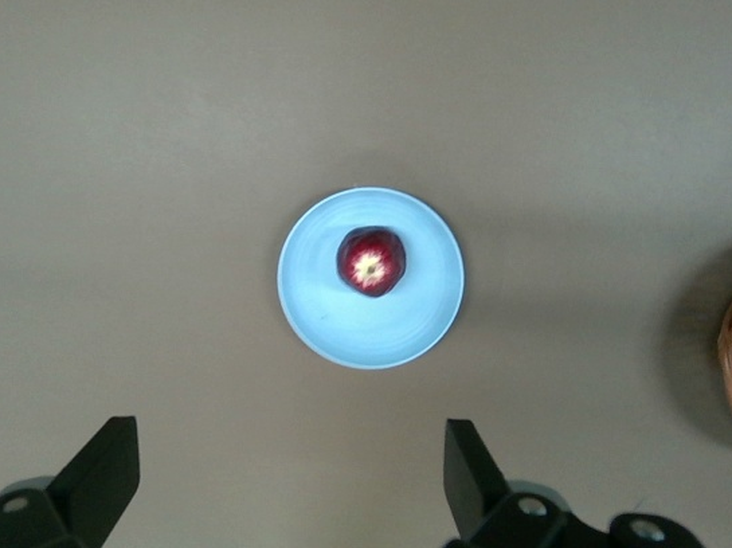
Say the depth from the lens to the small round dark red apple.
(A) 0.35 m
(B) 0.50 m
(B) 0.50 m
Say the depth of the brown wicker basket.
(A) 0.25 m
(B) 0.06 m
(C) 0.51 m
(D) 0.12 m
(C) 0.51 m
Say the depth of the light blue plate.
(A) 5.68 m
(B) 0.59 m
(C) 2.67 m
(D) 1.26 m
(B) 0.59 m
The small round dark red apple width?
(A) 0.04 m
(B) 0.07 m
(B) 0.07 m
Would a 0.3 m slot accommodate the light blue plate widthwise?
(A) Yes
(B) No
(A) Yes
